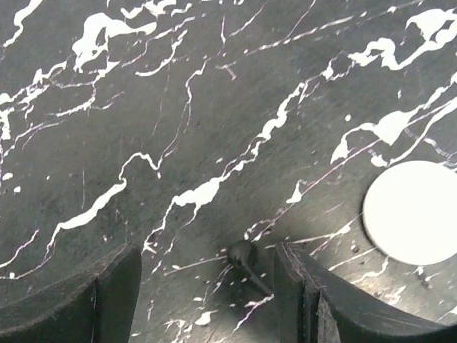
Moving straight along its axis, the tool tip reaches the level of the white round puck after 3.3 centimetres.
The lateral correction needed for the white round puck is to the right.
